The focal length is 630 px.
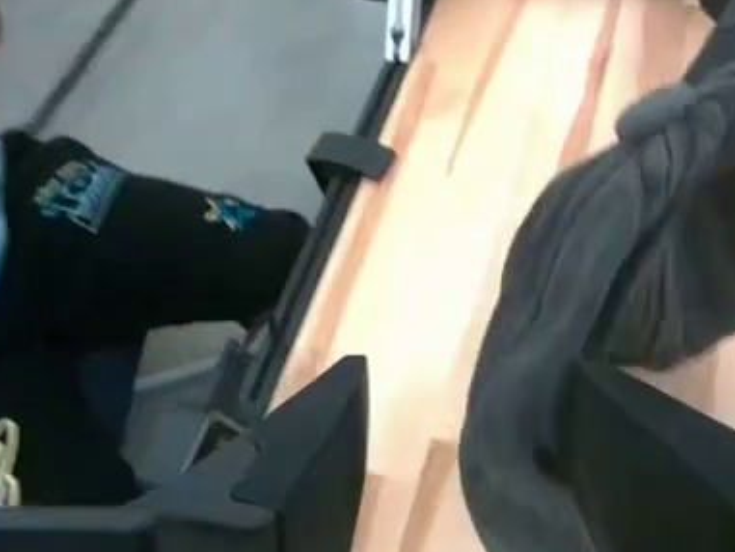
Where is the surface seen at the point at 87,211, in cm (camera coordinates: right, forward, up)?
(-34.4, 79.6, 8.0)

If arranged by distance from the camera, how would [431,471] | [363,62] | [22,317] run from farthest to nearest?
[363,62] > [22,317] > [431,471]

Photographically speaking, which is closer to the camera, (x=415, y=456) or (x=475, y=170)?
(x=415, y=456)

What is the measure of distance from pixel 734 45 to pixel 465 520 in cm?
24.9

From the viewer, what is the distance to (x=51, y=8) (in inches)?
92.09

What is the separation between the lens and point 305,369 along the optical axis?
376 mm

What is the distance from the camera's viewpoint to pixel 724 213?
145 mm

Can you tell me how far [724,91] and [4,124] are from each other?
2333 millimetres

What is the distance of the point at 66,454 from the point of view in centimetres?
71.2

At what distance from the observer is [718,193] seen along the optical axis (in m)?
0.14

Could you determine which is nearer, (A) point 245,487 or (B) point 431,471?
(A) point 245,487

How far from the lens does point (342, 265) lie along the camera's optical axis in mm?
404

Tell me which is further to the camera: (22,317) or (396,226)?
(22,317)

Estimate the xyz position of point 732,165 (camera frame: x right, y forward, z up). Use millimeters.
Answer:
(84, 137, 26)

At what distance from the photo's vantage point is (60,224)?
78.8cm

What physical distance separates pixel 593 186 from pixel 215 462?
0.11 meters

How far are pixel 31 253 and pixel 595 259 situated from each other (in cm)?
78.5

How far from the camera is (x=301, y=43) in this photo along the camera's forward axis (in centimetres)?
187.6

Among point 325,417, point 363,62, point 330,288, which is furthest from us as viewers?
point 363,62

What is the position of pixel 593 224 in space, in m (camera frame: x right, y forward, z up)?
(0.051, 0.138, 0.012)

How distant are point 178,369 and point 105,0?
175.5cm

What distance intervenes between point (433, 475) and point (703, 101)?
0.24 metres

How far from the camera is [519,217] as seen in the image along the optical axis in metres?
0.39
